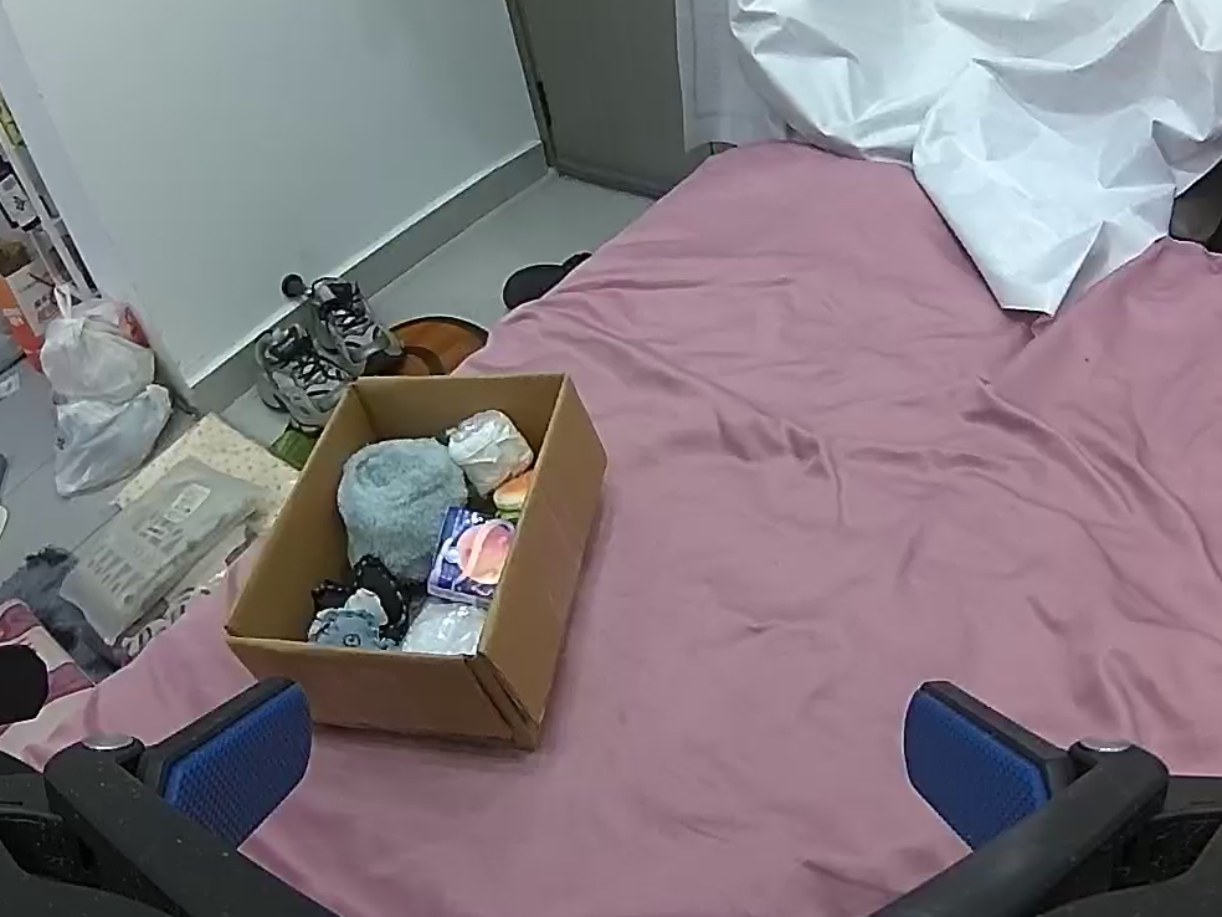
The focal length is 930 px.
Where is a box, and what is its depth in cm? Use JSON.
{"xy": [492, 695], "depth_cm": 43.0}
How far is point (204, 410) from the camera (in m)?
1.512
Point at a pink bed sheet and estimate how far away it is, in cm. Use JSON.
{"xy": [1202, 515], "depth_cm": 46.2}
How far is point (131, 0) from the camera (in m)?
1.157
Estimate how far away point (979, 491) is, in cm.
51.8
